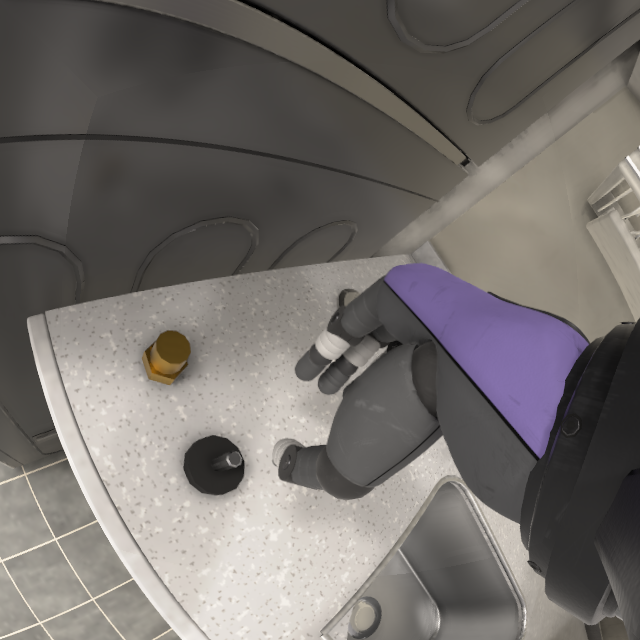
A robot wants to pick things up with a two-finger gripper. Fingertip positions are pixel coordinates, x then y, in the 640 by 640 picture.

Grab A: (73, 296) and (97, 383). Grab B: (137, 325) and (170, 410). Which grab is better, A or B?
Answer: B

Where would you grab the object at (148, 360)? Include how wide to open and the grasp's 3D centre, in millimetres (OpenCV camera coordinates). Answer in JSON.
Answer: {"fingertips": [[132, 342], [195, 383]], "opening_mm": 52, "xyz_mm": [-106, 29, 205]}

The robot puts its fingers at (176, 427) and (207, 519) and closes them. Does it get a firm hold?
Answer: No

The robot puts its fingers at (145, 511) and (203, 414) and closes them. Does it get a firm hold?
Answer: No

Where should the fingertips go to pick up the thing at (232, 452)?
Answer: [[199, 421], [233, 508]]

